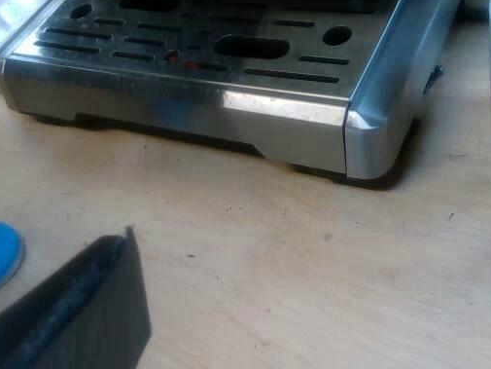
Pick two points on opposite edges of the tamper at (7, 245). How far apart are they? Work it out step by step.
Physical span ≈ 3.7 cm
Opposite edges: (7, 224), (7, 280)
Span in the image = 280 - 224 = 56 px
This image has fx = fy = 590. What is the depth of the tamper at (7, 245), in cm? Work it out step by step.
Depth = focal length × physical span / span in the image = 590 × 3.7 / 56 = 39.0 cm
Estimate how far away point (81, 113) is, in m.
0.439
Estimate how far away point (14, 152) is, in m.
0.479
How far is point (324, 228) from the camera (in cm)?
35.7
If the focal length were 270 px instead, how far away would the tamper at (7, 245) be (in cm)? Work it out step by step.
Depth = focal length × physical span / span in the image = 270 × 3.7 / 56 = 17.8 cm
